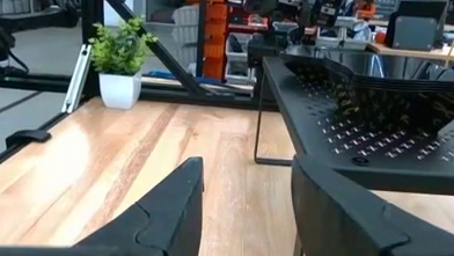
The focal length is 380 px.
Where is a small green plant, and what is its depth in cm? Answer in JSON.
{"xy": [119, 45], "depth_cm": 68.5}
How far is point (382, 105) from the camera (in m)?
0.244
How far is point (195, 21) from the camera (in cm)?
273.7
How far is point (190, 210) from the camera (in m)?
0.078
